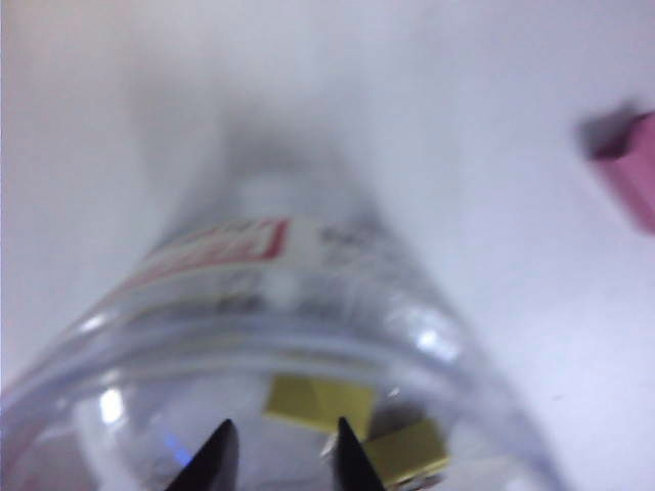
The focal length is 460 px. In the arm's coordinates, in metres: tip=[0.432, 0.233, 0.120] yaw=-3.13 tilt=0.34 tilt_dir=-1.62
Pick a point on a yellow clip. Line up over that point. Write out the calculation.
Yellow clip: at (308, 401)
Spot straight below the gripper: (298, 370)
Gap right in the image ≈ 0.003 m
Gap up in the image ≈ -0.007 m
Image right, in the arm's axes = (cos(yaw), sin(yaw)) = (cos(-3.13), sin(-3.13)) = (-1.000, -0.012)
Image up, in the arm's axes = (-sin(yaw), cos(yaw)) = (0.012, -1.000)
Move = gap right × image right + gap up × image up = 0.003 × (-1.000, -0.012) + (-0.007) × (0.012, -1.000) = (-0.003, 0.007) m
Goal = tip + move = (0.432, 0.233) + (-0.003, 0.007) = (0.429, 0.240) m
Distance to move = √((-0.003)² + 0.007²) = 0.008 m
Already lined up (within 0.02 m)? 0.008 < 0.02, so yes
